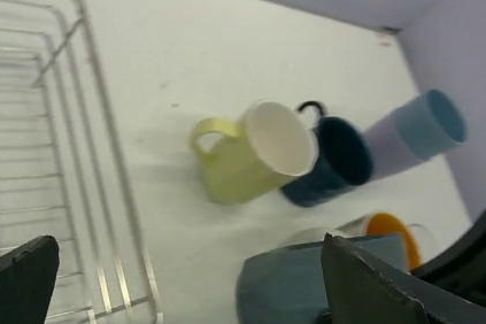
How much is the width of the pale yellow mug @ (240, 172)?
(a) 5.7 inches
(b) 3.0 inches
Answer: b
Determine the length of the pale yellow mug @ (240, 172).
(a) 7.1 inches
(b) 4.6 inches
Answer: b
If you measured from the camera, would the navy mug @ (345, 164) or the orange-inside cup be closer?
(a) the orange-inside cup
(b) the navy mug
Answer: a
